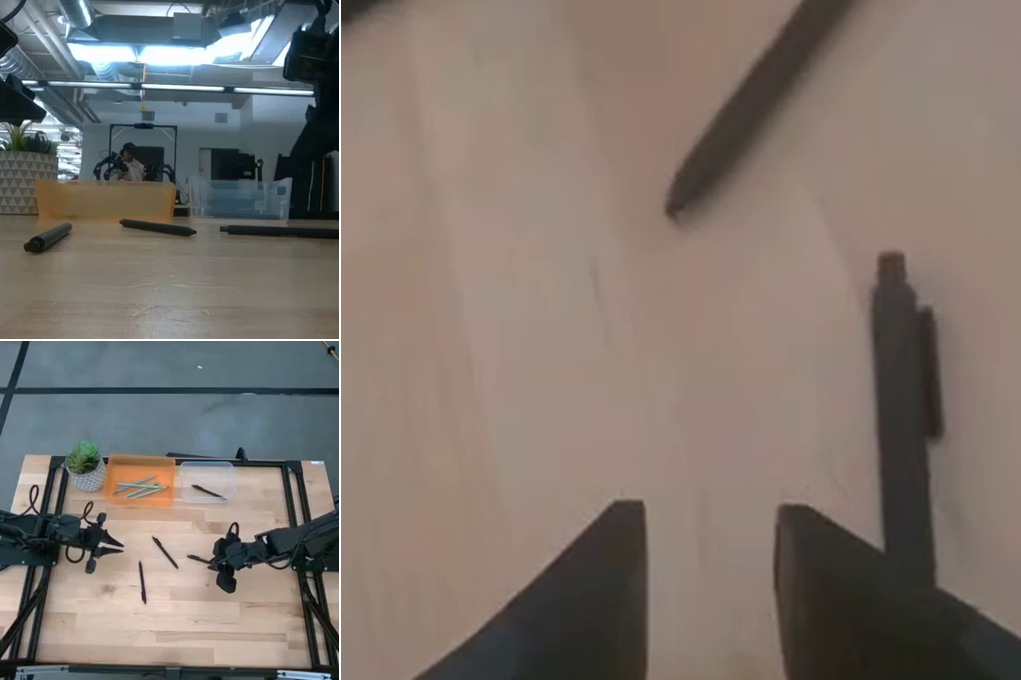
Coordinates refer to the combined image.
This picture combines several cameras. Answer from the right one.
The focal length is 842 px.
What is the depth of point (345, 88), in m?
0.259
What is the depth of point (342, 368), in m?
0.225
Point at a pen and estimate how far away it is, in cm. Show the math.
Position in the image: (903, 401)
Endpoints: (877, 421), (939, 418)
Size in the image = sqrt((939 - 877)**2 + (421 - 418)**2) = 62 px
Real size ~ 1.4 cm
Distance from the camera = focal length * real size / size in the image = 842 * 1.4 / 62 = 19.0 cm
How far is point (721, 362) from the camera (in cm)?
20.1
